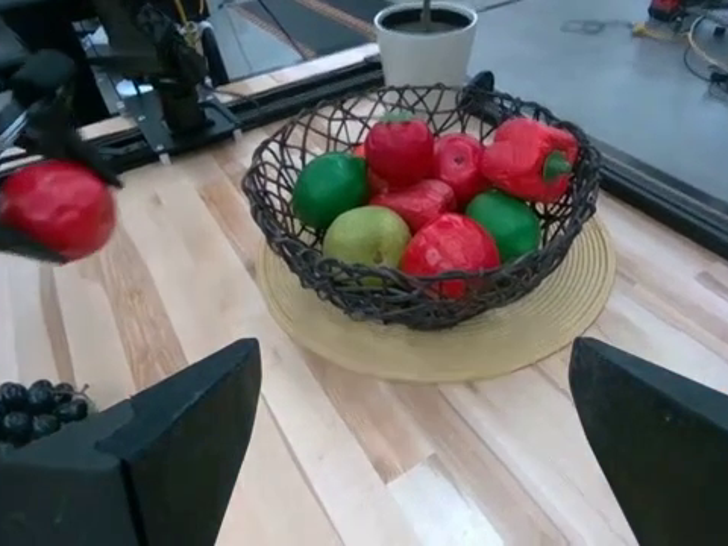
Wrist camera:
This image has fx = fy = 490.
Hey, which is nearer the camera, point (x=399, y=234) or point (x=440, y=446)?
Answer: Point (x=399, y=234) and point (x=440, y=446) differ in depth, and the closer of them is point (x=440, y=446).
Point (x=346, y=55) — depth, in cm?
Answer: Relative to the camera, point (x=346, y=55) sits at a depth of 88.2 cm.
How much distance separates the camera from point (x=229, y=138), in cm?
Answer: Judging by eye, point (x=229, y=138) is 71.3 cm from the camera.
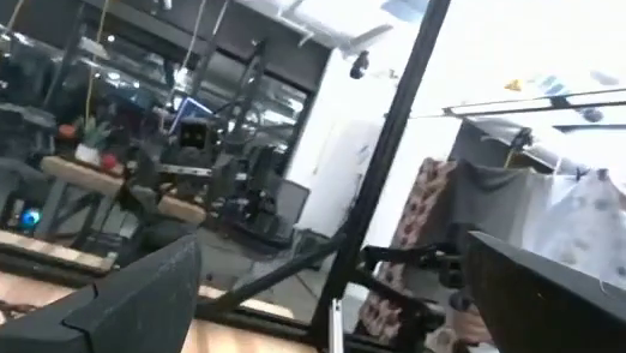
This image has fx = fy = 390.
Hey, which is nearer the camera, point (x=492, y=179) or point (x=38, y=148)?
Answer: Point (x=492, y=179) and point (x=38, y=148) differ in depth, and the closer of them is point (x=492, y=179).
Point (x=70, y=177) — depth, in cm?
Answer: Relative to the camera, point (x=70, y=177) sits at a depth of 178.0 cm.
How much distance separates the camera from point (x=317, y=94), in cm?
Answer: Judging by eye, point (x=317, y=94) is 496.4 cm from the camera.
